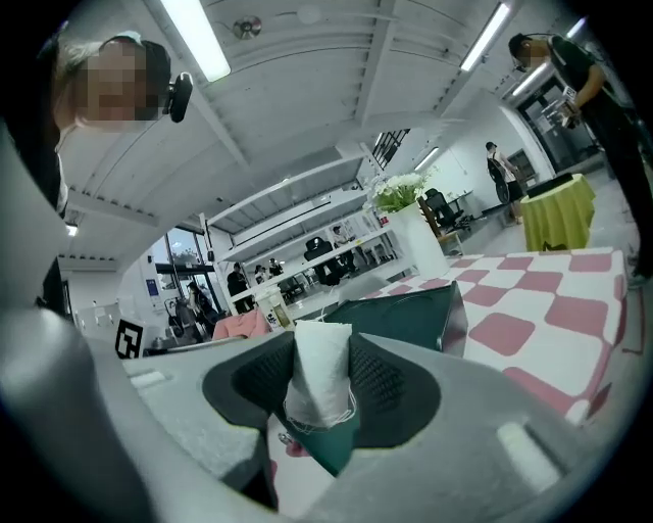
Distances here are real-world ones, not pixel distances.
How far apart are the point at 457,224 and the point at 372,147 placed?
362.7 cm

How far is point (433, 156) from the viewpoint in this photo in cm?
330.0

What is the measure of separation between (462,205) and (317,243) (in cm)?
386.5

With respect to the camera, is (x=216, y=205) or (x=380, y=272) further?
(x=216, y=205)

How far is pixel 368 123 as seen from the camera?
2021mm

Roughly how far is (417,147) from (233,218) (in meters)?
4.53

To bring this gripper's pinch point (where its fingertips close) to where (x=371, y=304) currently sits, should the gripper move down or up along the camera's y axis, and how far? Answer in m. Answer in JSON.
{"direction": "down", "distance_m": 0.039}

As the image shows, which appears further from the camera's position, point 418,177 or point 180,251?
point 180,251

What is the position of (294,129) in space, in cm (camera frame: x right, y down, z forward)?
(-43.0, -188.1, 183.9)

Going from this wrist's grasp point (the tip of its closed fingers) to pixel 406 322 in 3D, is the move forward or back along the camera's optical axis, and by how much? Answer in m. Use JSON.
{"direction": "forward", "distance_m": 0.074}

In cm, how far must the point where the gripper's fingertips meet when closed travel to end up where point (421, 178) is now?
49.7

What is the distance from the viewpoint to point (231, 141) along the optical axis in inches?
55.18

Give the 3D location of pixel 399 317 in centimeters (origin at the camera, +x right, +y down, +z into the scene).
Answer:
(10.9, 8.5, 20.2)

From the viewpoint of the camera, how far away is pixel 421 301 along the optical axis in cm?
20.7

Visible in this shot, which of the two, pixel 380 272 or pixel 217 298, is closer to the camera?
pixel 380 272

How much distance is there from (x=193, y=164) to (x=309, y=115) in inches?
68.58

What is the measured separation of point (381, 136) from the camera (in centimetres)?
389.8

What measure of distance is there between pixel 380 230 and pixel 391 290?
106.7 cm

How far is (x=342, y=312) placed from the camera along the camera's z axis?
32.7cm

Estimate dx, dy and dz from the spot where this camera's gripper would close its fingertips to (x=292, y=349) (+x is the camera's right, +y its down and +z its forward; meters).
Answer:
(-0.013, 0.006, -0.017)

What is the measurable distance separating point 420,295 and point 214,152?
8.391 ft

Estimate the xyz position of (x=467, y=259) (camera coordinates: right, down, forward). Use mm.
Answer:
(470, 5, 396)

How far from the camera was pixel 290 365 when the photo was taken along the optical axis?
86 millimetres

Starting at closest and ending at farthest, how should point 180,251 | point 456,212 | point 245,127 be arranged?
point 245,127 < point 456,212 < point 180,251

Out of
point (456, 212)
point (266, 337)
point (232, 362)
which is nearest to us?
point (232, 362)

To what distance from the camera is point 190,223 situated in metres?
4.63

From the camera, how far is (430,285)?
0.39m
